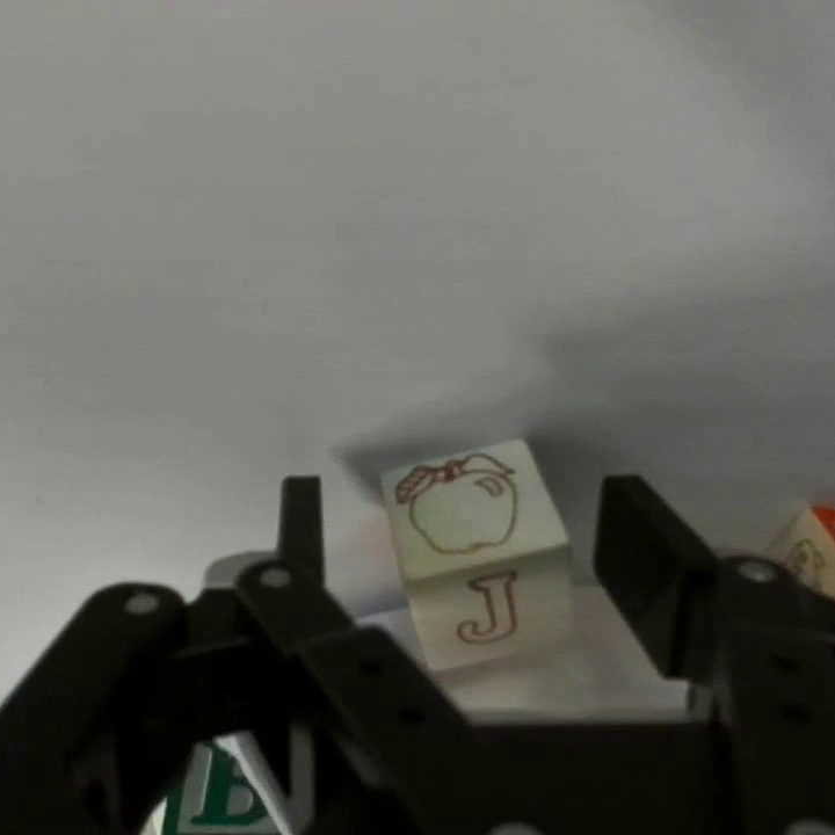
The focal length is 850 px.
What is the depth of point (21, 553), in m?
0.179
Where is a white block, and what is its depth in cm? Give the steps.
Position in the image: (483, 549)
Edge pixels: (460, 454), (507, 654)
Size in the image = √((507 − 460)² + (654 − 454)²) = 205 px
Real size ≈ 4.0 cm
Distance from the camera = focal length × real size / size in the image = 850 × 4.0 / 205 = 16.6 cm
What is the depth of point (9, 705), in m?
0.097
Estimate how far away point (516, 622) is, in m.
0.160
